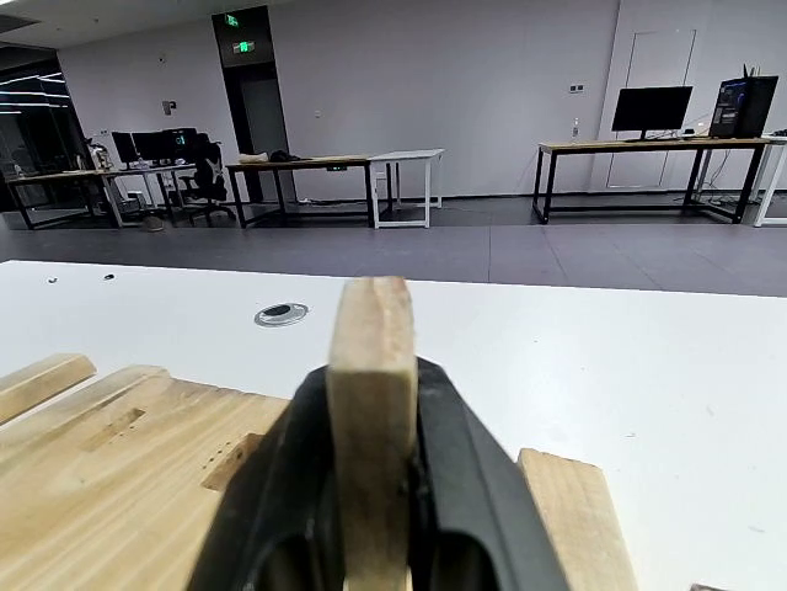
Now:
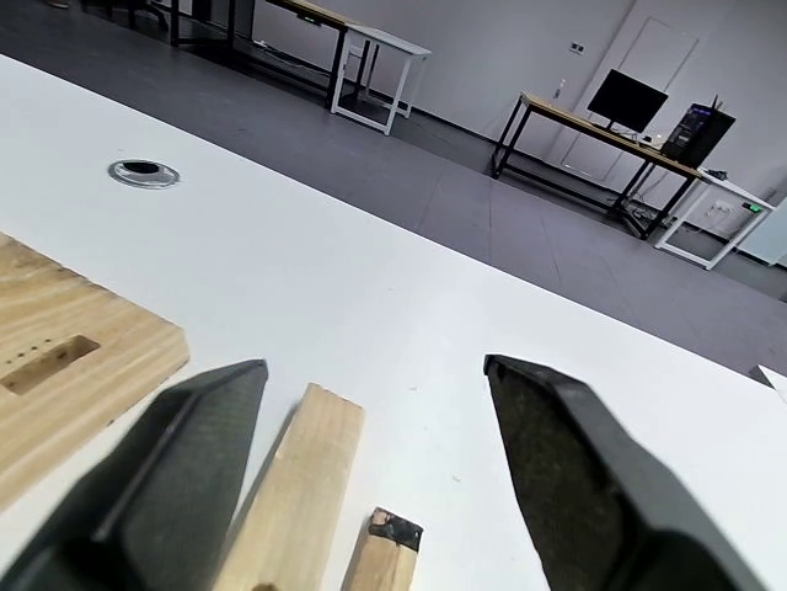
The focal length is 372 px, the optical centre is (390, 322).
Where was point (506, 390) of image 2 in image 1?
on the gripper
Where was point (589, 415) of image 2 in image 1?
on the gripper
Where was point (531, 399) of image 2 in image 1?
on the gripper
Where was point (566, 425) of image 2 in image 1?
on the gripper
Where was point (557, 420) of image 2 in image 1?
on the gripper
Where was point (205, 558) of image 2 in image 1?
on the gripper
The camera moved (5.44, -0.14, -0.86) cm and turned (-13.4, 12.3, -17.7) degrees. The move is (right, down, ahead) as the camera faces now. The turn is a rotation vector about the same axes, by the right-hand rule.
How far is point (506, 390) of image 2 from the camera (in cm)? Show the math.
Match in image 1: it moves with the camera, so can't triangulate
Depth by eye ≈ 8.9 cm
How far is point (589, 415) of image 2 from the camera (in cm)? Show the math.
Match in image 1: it moves with the camera, so can't triangulate
Depth by eye ≈ 6.3 cm
